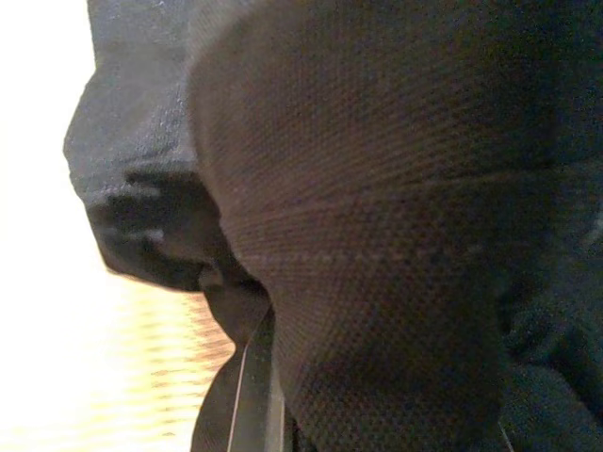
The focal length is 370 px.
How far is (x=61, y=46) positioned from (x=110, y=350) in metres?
0.125

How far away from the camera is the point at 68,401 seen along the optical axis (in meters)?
0.141

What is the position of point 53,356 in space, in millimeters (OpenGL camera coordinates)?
(-96, -49, -142)

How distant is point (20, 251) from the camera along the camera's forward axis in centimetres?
14.2

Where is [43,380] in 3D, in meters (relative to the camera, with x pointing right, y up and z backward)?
(-0.099, -0.058, -0.140)

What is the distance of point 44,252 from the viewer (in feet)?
0.472

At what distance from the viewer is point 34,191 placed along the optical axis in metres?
0.145

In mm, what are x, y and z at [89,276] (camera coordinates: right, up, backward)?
(-84, -19, -145)

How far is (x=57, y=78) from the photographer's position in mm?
148

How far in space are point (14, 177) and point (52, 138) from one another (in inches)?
0.82

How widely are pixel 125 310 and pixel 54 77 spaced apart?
99 mm

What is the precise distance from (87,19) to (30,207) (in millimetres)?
81

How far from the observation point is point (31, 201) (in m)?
0.144

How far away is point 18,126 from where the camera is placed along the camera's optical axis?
0.476ft

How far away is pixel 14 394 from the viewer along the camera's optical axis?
13.9 cm

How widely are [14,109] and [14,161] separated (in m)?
0.021

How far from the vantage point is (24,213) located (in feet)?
0.471

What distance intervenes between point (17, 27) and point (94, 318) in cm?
12.0
